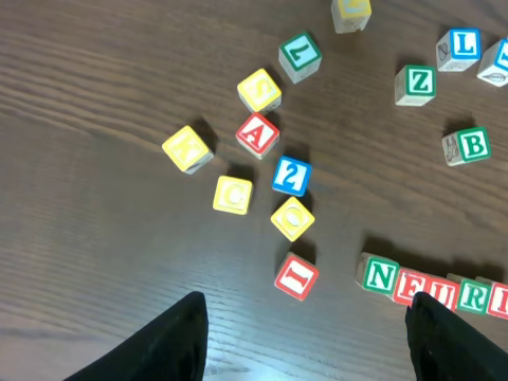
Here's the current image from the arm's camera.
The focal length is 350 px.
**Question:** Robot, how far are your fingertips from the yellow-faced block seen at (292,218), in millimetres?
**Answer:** 211 mm

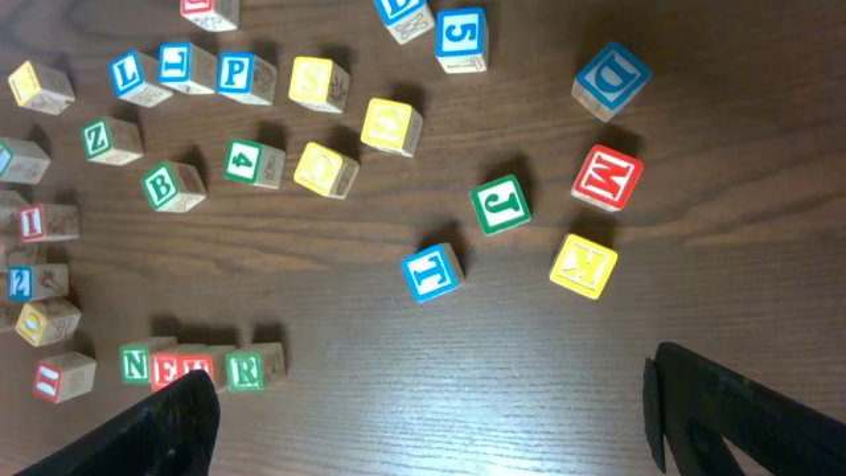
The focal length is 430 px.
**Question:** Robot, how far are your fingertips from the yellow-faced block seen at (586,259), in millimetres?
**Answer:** 184 mm

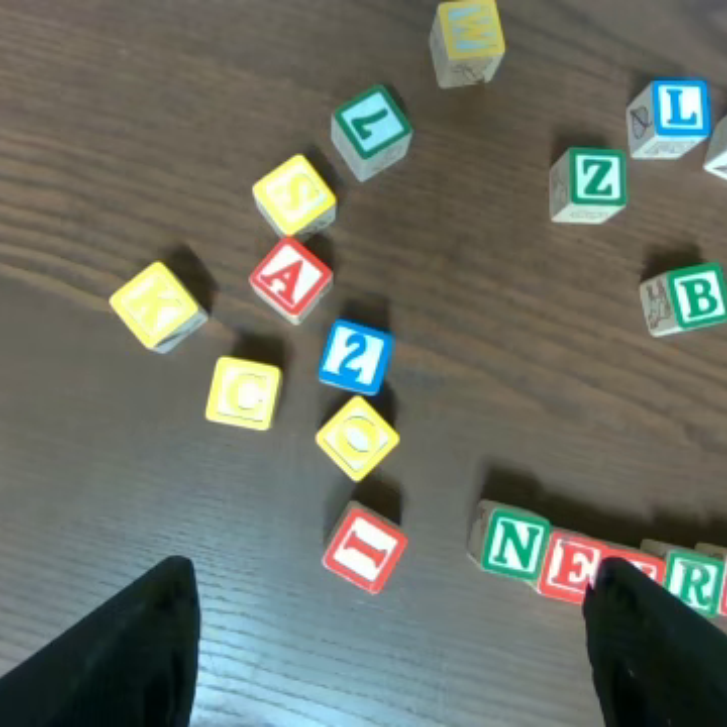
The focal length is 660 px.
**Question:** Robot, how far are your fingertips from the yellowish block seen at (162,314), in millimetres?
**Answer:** 240 mm

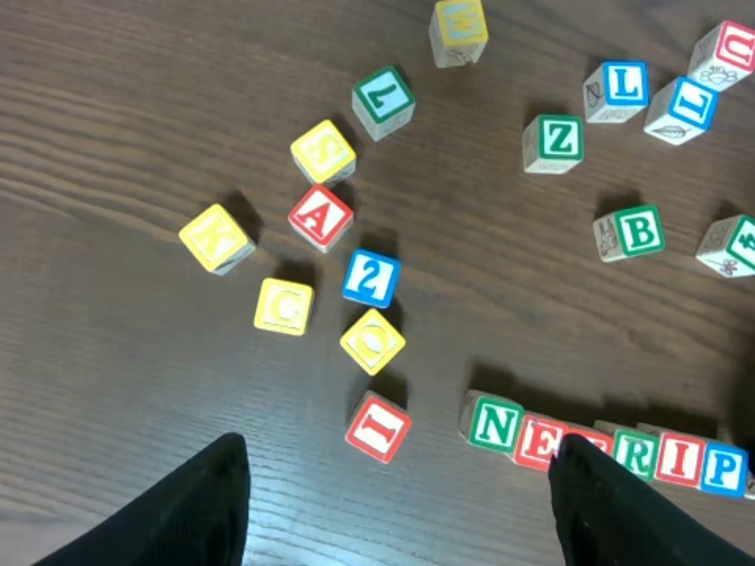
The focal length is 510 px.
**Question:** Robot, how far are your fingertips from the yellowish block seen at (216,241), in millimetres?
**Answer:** 239 mm

